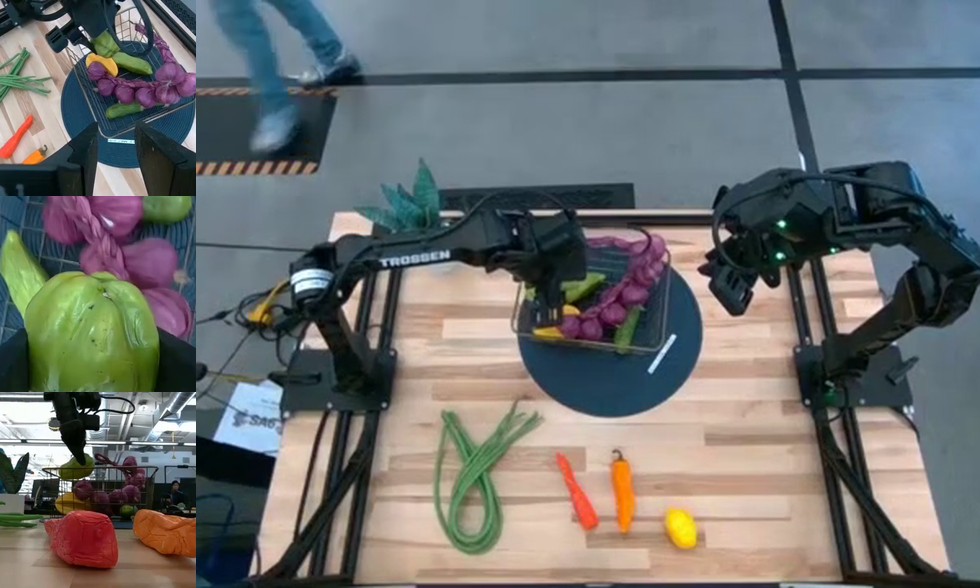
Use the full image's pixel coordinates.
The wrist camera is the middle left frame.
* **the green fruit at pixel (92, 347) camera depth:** 83 mm
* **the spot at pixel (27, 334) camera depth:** 90 mm
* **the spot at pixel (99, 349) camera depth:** 83 mm
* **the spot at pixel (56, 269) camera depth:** 260 mm
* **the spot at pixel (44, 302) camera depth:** 90 mm
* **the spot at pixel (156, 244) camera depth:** 204 mm
